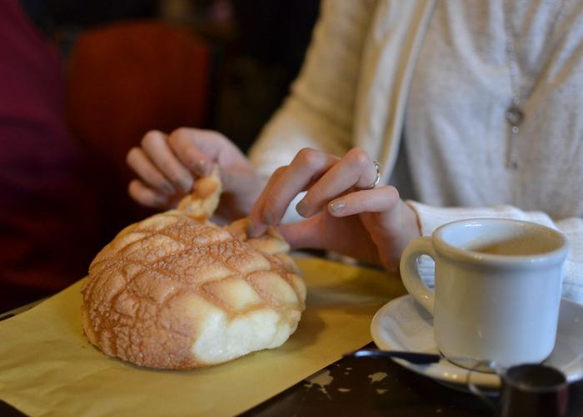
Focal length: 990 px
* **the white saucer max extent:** 13.5 cm
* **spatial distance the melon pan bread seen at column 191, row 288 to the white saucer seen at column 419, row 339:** 15.1 cm
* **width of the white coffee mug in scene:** 9.1 cm
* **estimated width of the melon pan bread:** 14.2 cm
